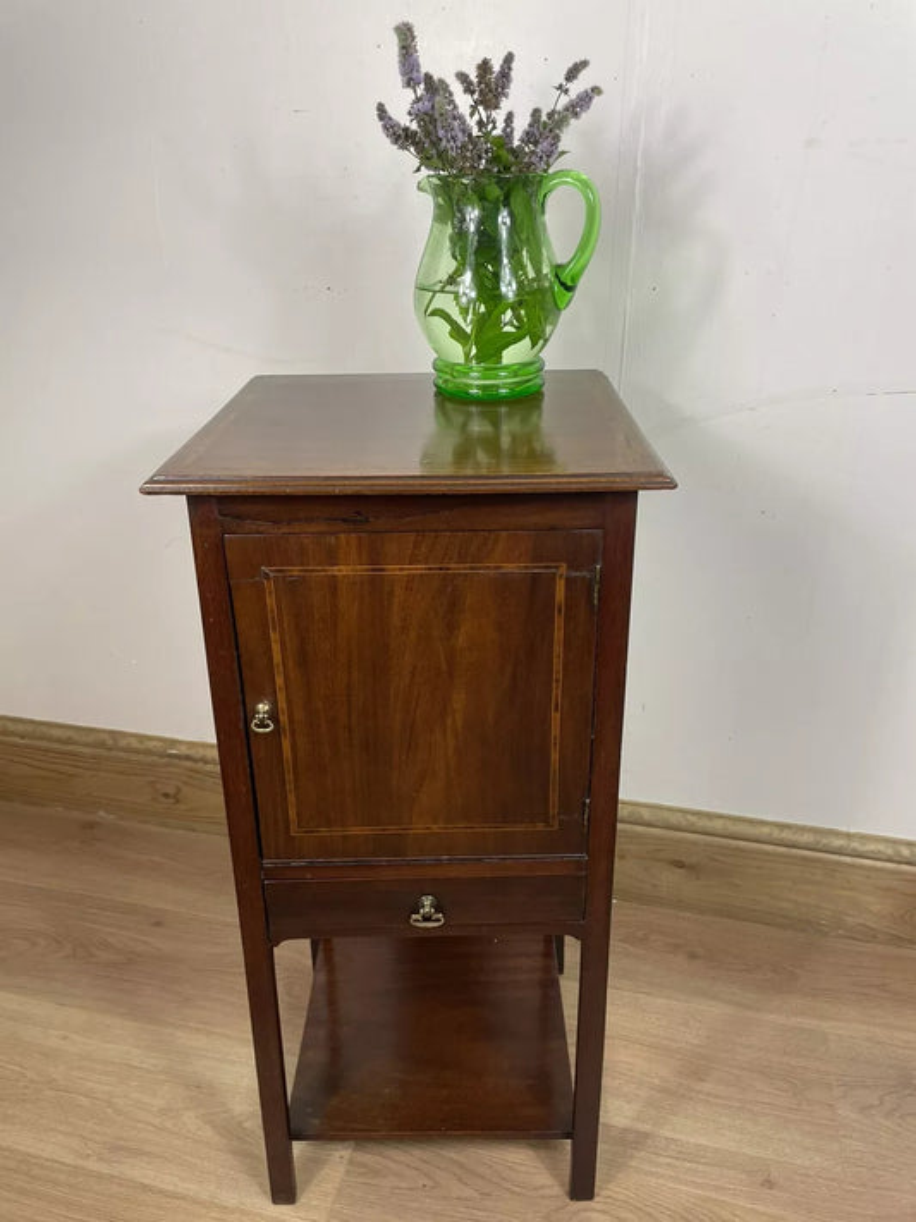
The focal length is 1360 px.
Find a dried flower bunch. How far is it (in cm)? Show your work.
Location: (482, 122)
Edges: (378, 103), (566, 128)
Size in pixels = sqrt((566 - 378)^2 + (128 - 103)^2) = 190 px
Physical size: about 16.5 cm
Depth = focal length * physical size / size in pixels = 1360 * 16.5 / 190 = 118.1 cm
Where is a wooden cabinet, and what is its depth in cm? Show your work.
Location: (420, 736)
Edges: (406, 378), (433, 1128)
Size in pixels = sqrt((433 - 406)^2 + (1128 - 378)^2) = 750 px
Physical size: about 65.7 cm
Depth = focal length * physical size / size in pixels = 1360 * 65.7 / 750 = 119.1 cm
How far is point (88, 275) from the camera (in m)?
1.64
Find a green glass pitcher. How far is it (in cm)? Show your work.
Location: (495, 279)
Edges: (473, 397), (516, 174)
Size in pixels = sqrt((516 - 473)^2 + (397 - 174)^2) = 227 px
Physical size: about 20.7 cm
Depth = focal length * physical size / size in pixels = 1360 * 20.7 / 227 = 124.0 cm
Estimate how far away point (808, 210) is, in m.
1.42
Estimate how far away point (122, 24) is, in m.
1.51
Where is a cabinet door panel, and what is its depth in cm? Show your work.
Location: (420, 690)
Edges: (244, 669), (588, 710)
Size in pixels = sqrt((588 - 244)^2 + (710 - 669)^2) = 346 px
Physical size: about 29.7 cm
Depth = focal length * physical size / size in pixels = 1360 * 29.7 / 346 = 116.7 cm
